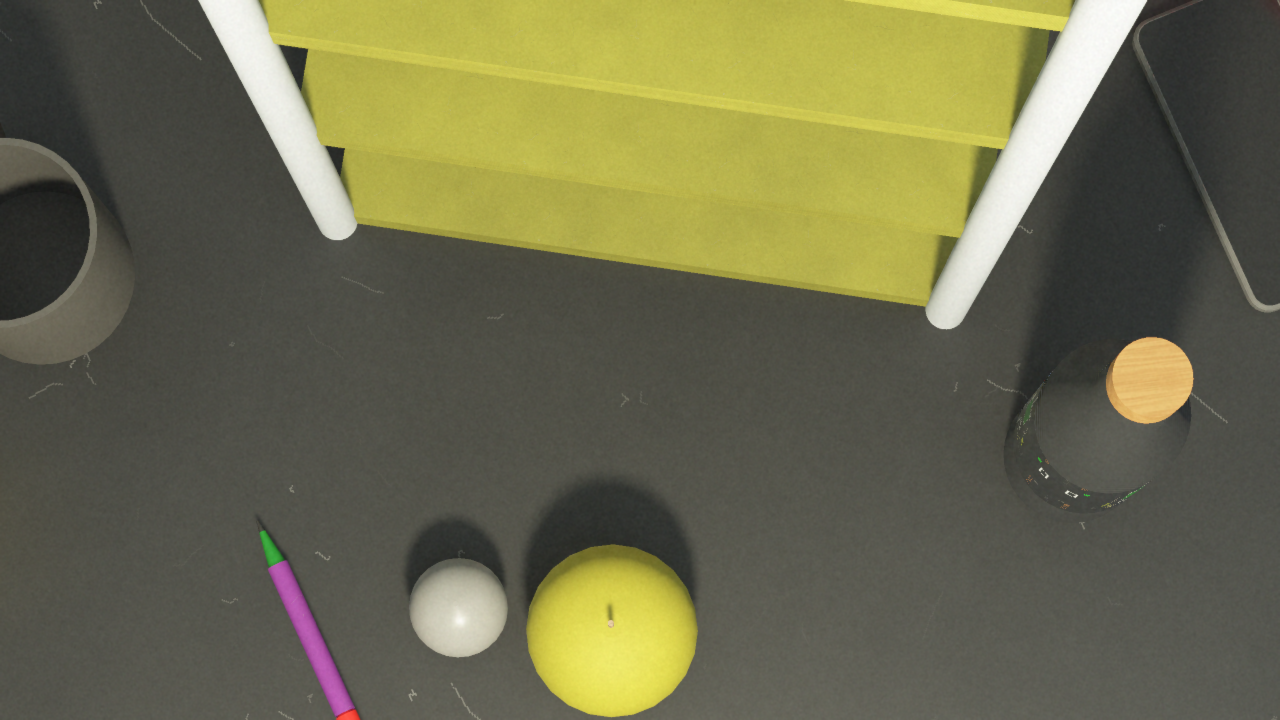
### For a two-finger grasp, how wide is the ball?
0.04 meters

### Using depth, how far is the ball at column 458, row 607 from the pen at column 307, row 631?
0.08 meters

### What distance is the ball from the camera at?
1.34 meters

### Tell me the distance from the viewpoint to the pen.
1.38 meters

